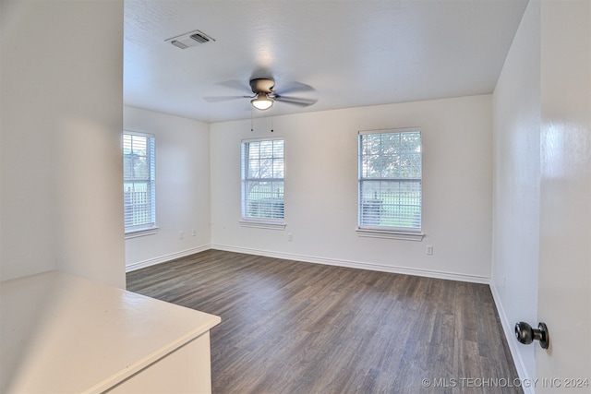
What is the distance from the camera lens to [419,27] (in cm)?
212

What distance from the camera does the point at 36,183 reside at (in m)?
1.25

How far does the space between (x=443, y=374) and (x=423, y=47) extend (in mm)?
2503

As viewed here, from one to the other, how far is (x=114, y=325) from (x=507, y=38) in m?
3.03

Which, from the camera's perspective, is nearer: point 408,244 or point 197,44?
point 197,44

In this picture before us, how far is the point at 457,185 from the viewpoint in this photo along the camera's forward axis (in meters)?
3.96

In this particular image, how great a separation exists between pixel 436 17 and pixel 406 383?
247 cm

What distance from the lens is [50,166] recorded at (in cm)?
130

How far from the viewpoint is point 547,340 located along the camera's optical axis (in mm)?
734

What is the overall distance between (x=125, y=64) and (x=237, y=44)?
119cm

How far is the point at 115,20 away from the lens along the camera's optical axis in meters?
1.53

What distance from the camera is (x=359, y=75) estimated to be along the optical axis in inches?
122

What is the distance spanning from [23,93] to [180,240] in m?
4.39

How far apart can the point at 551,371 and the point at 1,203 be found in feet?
6.10

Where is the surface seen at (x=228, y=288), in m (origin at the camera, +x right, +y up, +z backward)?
(-0.85, -1.16, -3.75)

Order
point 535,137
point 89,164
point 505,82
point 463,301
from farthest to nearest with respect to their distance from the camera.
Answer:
point 463,301 > point 505,82 > point 535,137 > point 89,164

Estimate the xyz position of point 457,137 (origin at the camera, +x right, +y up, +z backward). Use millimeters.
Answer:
(2160, 800, -3930)

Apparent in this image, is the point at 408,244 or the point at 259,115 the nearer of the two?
the point at 408,244

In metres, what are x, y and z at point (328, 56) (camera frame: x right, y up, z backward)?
(0.29, 1.25, -2.62)

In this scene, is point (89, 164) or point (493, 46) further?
point (493, 46)

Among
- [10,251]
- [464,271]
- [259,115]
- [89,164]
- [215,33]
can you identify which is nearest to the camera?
[10,251]

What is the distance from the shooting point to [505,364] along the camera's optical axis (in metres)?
2.14

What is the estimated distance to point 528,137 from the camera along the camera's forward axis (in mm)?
1853
